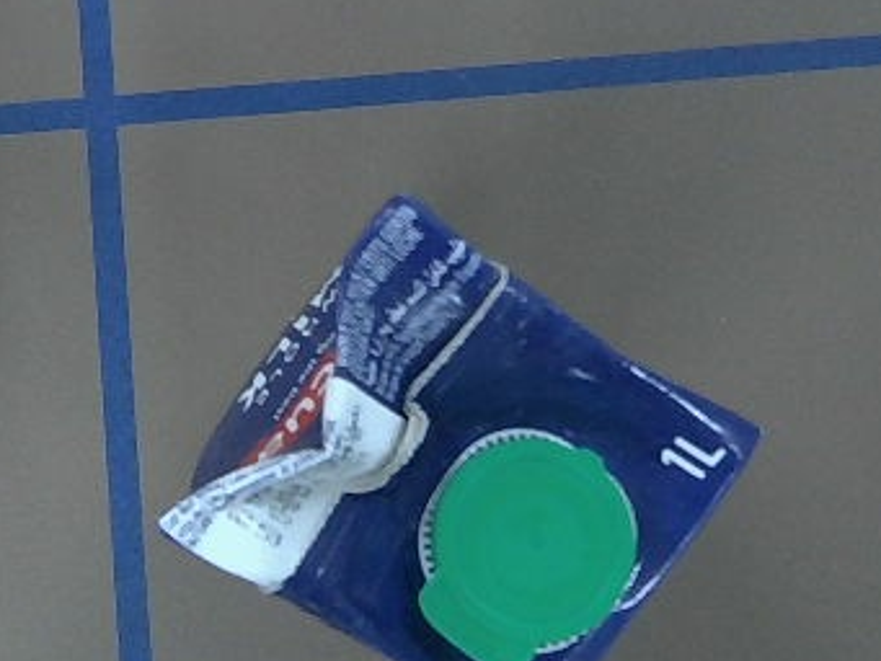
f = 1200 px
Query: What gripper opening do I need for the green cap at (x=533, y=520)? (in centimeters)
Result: Around 3.0 centimeters
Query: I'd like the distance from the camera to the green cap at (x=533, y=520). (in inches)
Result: Around 7.2 inches
